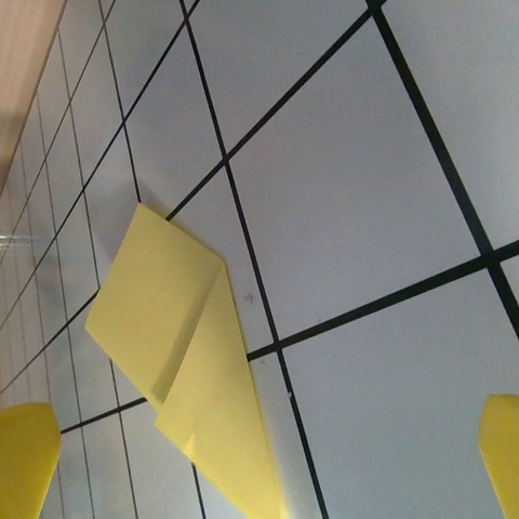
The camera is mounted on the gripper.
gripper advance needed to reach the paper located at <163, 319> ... 15.4 centimeters.
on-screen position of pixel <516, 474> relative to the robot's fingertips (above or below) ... Below.
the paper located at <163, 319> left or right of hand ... Left.
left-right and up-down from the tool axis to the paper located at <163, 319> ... Left 6.0 centimeters; down 7.7 centimeters.
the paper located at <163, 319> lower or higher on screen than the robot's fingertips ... Higher.
